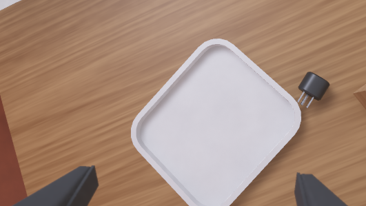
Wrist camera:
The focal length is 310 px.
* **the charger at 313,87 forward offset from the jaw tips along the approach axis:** 26.5 centimeters
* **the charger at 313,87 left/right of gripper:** right
